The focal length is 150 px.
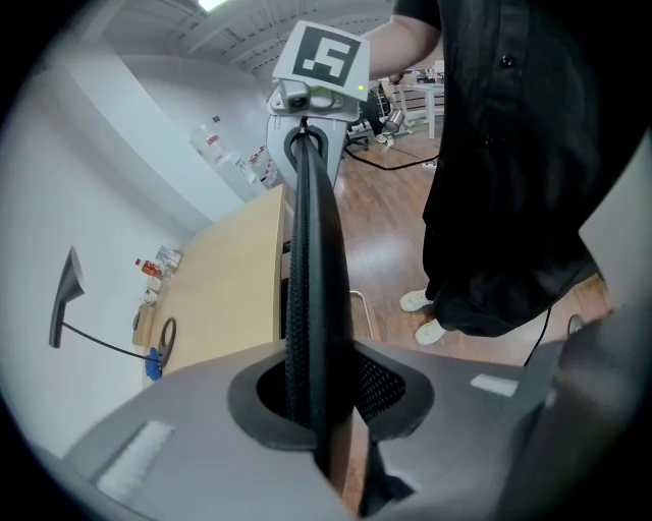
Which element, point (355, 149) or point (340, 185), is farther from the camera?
point (355, 149)

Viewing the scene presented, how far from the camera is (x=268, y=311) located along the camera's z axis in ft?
1.07

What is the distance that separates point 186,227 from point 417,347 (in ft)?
6.41

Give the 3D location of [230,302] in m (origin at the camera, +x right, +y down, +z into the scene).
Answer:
(-0.270, 0.127, 0.384)

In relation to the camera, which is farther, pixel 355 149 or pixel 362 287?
pixel 355 149

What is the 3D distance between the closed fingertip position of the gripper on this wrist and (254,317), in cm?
30.0

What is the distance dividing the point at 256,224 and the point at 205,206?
0.95 meters

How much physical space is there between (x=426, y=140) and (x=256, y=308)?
282.5 centimetres

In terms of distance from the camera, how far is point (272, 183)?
2.46 m

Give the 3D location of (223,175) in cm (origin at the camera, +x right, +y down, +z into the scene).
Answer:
(-119.4, -97.3, 146.0)

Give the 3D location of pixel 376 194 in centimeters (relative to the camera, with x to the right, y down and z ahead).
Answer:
(52.0, -65.2, 145.1)

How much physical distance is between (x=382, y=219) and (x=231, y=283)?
124.9 cm

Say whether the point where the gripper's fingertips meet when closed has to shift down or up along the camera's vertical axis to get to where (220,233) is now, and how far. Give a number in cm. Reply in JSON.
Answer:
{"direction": "up", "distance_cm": 16.7}

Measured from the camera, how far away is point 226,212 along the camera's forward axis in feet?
4.19

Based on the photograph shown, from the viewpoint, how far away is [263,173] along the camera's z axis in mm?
2291

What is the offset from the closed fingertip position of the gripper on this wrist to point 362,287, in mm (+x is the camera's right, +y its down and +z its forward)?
(259, 160, 974)

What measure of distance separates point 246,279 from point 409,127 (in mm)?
3376

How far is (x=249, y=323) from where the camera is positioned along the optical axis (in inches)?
12.98

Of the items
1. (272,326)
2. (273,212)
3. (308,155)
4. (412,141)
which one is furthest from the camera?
(412,141)

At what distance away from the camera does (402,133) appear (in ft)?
6.44

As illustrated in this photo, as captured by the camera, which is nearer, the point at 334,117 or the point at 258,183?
the point at 334,117

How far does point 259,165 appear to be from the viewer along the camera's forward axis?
2.22 meters

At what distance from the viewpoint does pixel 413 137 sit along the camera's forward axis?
1.82m

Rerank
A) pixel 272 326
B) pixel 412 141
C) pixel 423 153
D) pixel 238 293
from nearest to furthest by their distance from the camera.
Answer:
pixel 272 326
pixel 238 293
pixel 423 153
pixel 412 141

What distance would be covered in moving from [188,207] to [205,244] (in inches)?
24.86

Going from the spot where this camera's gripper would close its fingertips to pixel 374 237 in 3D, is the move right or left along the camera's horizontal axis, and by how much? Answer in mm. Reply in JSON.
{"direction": "right", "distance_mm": 400}

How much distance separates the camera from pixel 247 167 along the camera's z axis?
167.0 centimetres
